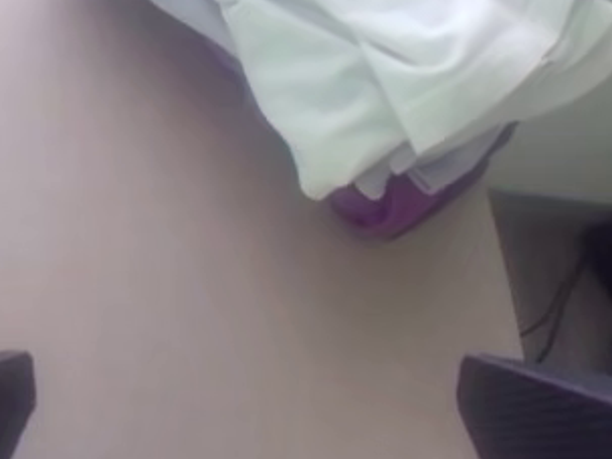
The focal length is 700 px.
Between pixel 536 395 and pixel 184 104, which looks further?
pixel 184 104

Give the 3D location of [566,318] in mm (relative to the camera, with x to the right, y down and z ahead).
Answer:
(600, 207, 1512)

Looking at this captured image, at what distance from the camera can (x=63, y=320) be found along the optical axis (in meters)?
0.305

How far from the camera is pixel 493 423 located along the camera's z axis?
99 mm

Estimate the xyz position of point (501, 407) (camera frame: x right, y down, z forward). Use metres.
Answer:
(0.029, 0.026, 0.096)

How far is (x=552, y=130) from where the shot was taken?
4.428ft

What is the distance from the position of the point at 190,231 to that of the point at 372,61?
127 mm

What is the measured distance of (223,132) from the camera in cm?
38.6

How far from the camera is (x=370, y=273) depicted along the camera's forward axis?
0.371 meters

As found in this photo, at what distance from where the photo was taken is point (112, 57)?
1.264ft

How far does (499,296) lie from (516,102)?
4.98 inches

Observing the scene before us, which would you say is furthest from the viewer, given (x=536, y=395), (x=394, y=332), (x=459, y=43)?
(x=394, y=332)

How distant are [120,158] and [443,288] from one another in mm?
190

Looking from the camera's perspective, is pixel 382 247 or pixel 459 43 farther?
pixel 382 247

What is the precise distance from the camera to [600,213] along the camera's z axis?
1633mm

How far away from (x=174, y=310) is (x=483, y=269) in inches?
7.17

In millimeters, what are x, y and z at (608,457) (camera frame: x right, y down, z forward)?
(34, 26, 70)

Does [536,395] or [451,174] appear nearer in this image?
[536,395]

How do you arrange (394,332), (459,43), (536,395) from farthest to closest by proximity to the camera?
(394,332) > (459,43) > (536,395)

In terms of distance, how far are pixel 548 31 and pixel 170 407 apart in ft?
0.840

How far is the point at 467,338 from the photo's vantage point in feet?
1.222

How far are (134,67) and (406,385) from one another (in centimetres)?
23.3

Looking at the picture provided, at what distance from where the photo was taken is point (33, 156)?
13.36 inches
